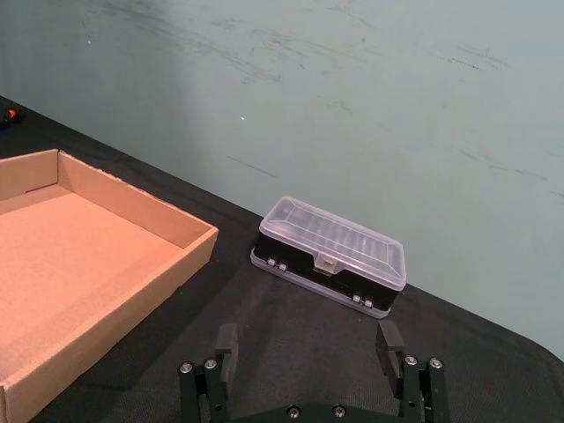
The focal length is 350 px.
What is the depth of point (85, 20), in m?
0.744
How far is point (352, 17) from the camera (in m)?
0.575
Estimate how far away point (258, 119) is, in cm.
69.2
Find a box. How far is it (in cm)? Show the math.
Position in the image: (341, 260)
Opposite edges: (260, 226), (404, 286)
Apparent size = √((404 - 260)² + (286 - 226)²) = 156 px
Real size ≈ 15.2 cm
Distance from the camera = focal length × real size / apparent size = 350 × 15.2 / 156 = 34.1 cm
